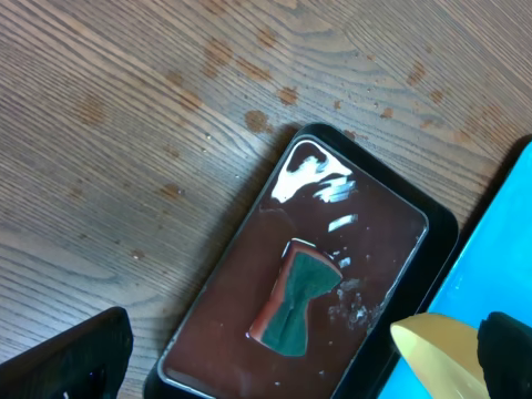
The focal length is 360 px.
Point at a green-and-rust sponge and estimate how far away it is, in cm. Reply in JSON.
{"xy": [296, 298], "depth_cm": 32.0}
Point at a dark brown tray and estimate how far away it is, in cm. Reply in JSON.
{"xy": [227, 299], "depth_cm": 32.2}
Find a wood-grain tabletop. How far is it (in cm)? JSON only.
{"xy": [95, 122], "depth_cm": 28.2}
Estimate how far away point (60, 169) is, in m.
0.28
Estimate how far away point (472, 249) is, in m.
0.39
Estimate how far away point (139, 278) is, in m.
0.30
